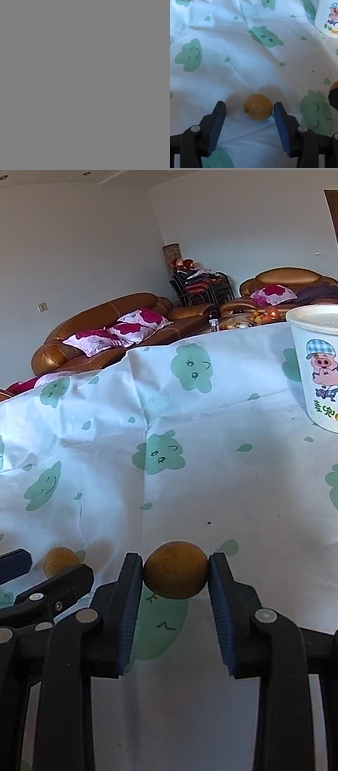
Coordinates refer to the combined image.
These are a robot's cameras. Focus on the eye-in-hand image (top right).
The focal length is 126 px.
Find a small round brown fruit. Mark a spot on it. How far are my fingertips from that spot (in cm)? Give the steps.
Where the fingertips would meet: pixel (249, 106), depth ≈ 13.1 cm
Small round brown fruit: pixel (258, 107), depth ≈ 10.5 cm
Forward = object depth - fingertip depth = 10.5 - 13.1 = -2.6 cm
Right of the fingertips ≈ 0.8 cm
Down from the fingertips ≈ -0.6 cm
Straight-line distance = √(forward² + right² + down²) = √((-2.6)² + 0.8² + (-0.6)²) = 2.8 cm
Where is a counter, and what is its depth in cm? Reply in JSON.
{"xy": [216, 48], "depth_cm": 17.6}
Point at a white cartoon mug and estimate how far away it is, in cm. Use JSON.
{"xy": [334, 15], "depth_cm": 18.8}
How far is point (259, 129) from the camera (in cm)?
11.2
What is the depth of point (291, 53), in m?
0.178
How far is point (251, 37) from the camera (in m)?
0.195
